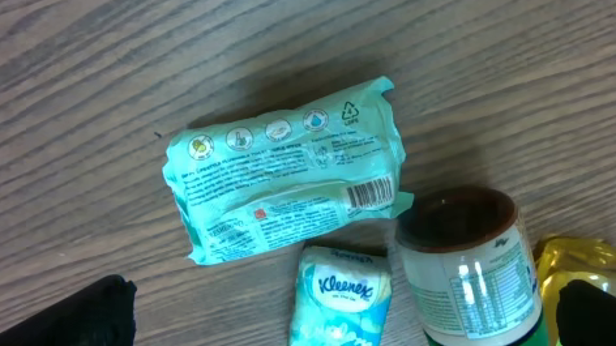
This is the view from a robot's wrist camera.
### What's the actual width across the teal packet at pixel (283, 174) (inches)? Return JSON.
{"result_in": 2.8}

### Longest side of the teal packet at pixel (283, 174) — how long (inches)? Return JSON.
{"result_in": 4.7}

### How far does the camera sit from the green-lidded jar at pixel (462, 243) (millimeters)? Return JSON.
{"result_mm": 195}

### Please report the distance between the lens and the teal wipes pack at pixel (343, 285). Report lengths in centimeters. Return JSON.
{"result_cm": 23.1}

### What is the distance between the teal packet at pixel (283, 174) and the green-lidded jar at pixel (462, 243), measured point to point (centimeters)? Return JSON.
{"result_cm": 9.4}

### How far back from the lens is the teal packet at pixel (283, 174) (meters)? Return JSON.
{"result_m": 0.216}

